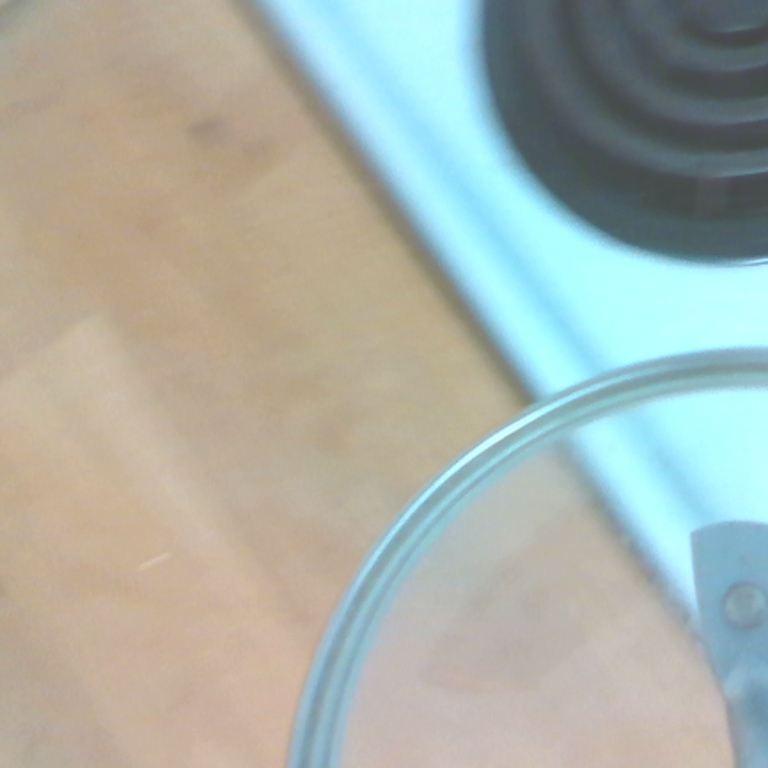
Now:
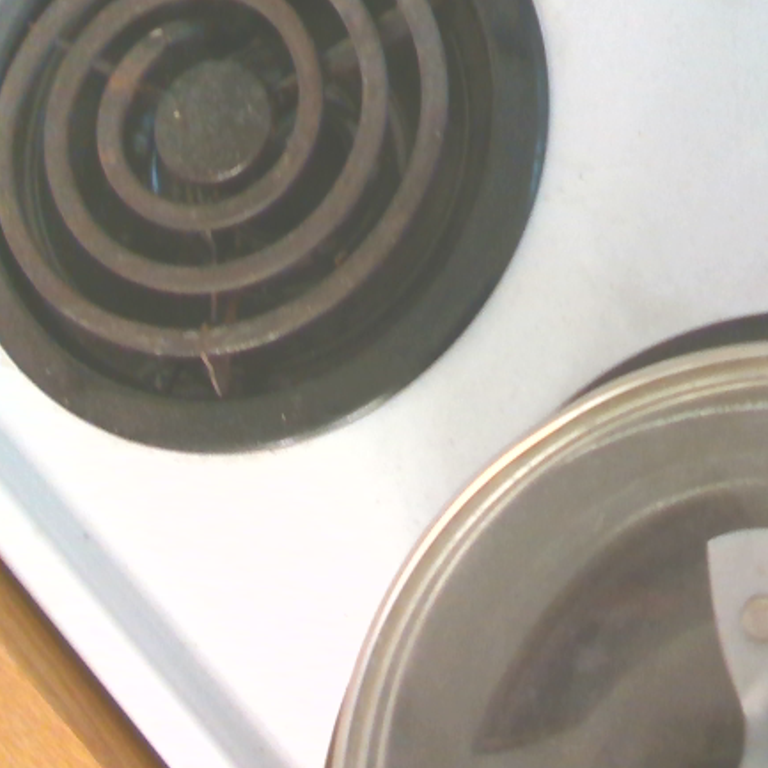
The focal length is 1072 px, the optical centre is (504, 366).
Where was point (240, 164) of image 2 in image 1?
[759, 19]
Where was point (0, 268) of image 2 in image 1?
[521, 80]
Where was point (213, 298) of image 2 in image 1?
[721, 131]
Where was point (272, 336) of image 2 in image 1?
out of view
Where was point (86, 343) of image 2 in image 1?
[593, 154]
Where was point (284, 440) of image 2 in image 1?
[765, 261]
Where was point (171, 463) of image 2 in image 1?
[654, 268]
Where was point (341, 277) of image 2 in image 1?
out of view
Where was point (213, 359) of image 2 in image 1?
[710, 182]
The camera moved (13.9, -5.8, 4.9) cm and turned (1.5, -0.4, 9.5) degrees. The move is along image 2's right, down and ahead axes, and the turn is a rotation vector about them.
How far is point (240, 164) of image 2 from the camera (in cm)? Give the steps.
Same point in image 1: (759, 19)
Lens distortion: small
Corrected for the turn = (759, 19) rotated by (-1.5, 0.4, -9.5) degrees = (707, 12)
Disparity in x = 707 - 240 = 467 px
Pixels from centre = 707 - 504 = 203 px
Depth = (focal length * move right - pixels from centre * move ahead) / disparity = (1072 * 13.9 - 203 * 4.9) / 467 = (14900.8 - 994.7) / 467 = 13906.1 / 467 = 29.8 cm
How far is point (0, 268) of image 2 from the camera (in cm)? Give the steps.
Same point in image 1: (521, 80)
Lens distortion: small
Corrected for the turn = (521, 80) rotated by (-1.5, 0.4, -9.5) degrees = (484, 110)
Disparity in x = 484 - 0 = 484 px
Pixels from centre = 484 - 504 = -20 px
Depth = (focal length * move right - pixels from centre * move ahead) / disparity = (1072 * 13.9 - (-20) * 4.9) / 484 = (14900.8 - (-98)) / 484 = 14998.8 / 484 = 31.0 cm
